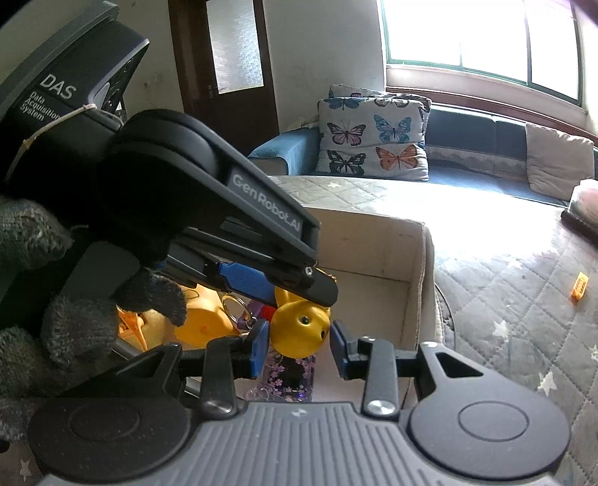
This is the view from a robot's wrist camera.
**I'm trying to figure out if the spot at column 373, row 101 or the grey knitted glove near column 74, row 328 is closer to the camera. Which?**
grey knitted glove near column 74, row 328

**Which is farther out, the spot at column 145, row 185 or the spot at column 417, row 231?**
spot at column 417, row 231

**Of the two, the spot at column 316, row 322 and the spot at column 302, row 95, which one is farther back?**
spot at column 302, row 95

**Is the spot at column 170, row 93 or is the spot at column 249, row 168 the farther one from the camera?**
spot at column 170, row 93

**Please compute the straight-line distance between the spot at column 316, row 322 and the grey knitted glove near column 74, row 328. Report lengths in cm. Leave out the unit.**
10.9

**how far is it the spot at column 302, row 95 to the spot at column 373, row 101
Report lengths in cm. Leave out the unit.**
60.8

